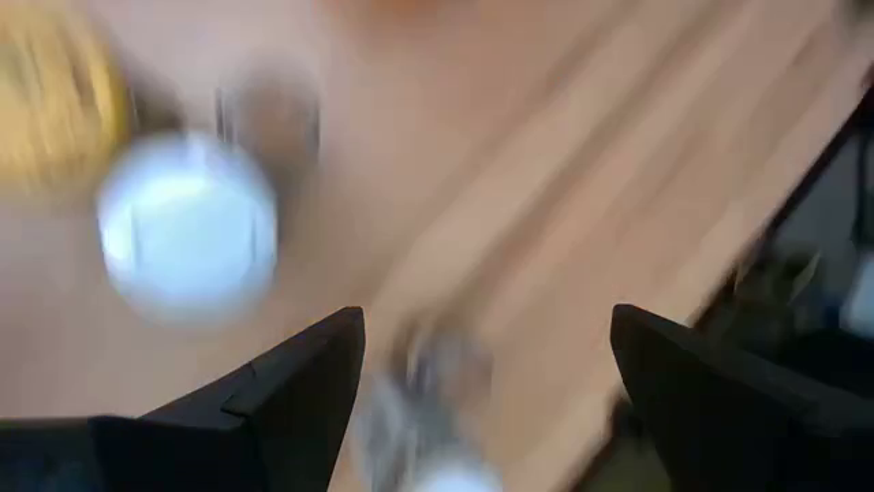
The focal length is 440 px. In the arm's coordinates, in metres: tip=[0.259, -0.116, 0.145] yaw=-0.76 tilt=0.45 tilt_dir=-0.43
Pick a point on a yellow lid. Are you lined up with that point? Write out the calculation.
Yellow lid: at (62, 88)
Going straight down, the gripper lands at: (345, 234)
Offset right in the picture ~ -0.088 m
Offset up in the picture ~ 0.058 m
Picture right, in the arm's axes = (cos(yaw), sin(yaw)) = (cos(-0.76), sin(-0.76)) = (0.725, -0.689)
Picture up, in the arm's axes = (-sin(yaw), cos(yaw)) = (0.689, 0.725)
Move = offset right * picture right + offset up * picture up = -0.088 * (0.725, -0.689) + 0.058 * (0.689, 0.725) = (-0.024, 0.103) m
New position = tip + move = (0.259, -0.116) + (-0.024, 0.103) = (0.235, -0.013) m
Length of the move = sqrt((-0.024)**2 + 0.103**2) = 0.106 m
Lined up (within 0.02 m)? 0.106 >= 0.02, so no
